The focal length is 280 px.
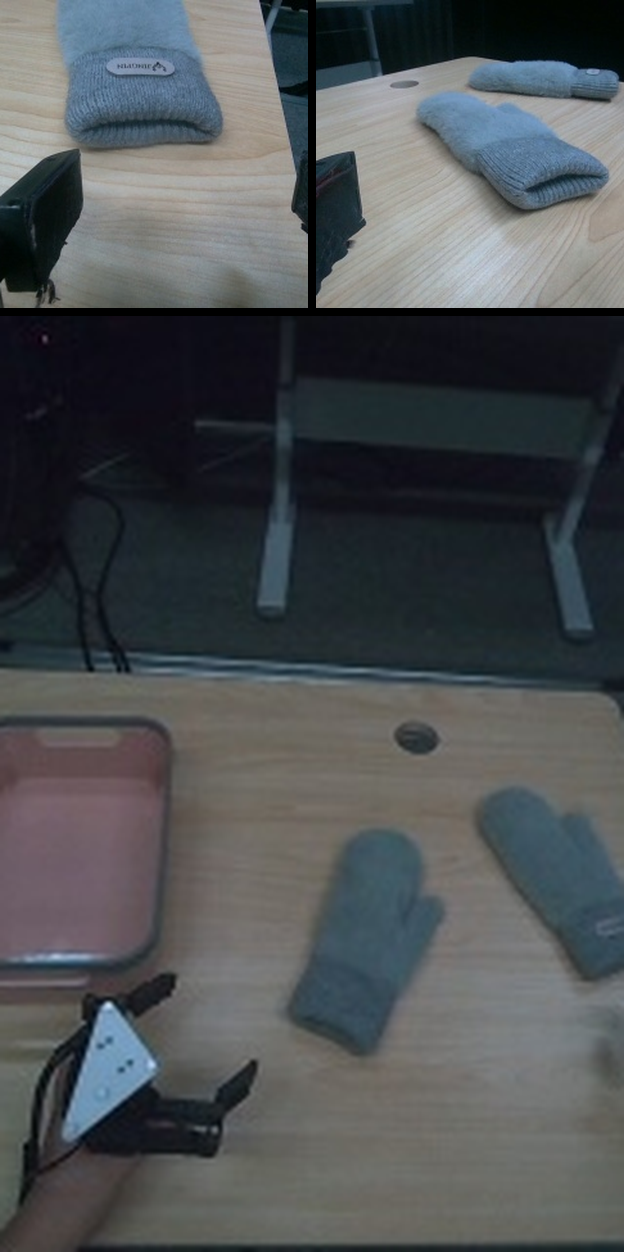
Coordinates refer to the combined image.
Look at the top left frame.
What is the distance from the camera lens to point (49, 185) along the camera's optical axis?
7.3cm

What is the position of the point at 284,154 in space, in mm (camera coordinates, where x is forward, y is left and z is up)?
(166, -79, 0)

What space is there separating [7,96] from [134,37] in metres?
0.091

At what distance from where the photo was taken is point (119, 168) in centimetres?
15.1

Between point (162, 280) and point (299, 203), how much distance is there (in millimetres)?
62

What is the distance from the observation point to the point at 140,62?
0.158 meters

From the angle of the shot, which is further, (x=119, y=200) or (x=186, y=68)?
(x=186, y=68)

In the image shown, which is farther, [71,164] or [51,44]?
[51,44]

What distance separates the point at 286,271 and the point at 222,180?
52 millimetres

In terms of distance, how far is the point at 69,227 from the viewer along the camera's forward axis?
0.286 feet

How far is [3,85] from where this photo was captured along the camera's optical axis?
0.621ft

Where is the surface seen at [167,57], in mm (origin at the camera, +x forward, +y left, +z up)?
(168, -8, 58)

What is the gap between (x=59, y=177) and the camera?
0.080m

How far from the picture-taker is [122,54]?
0.163 meters

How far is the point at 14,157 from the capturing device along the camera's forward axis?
0.150m

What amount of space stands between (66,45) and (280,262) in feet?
0.583

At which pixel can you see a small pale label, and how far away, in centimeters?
(140, 66), 15.6 centimeters

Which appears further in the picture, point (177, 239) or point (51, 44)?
point (51, 44)
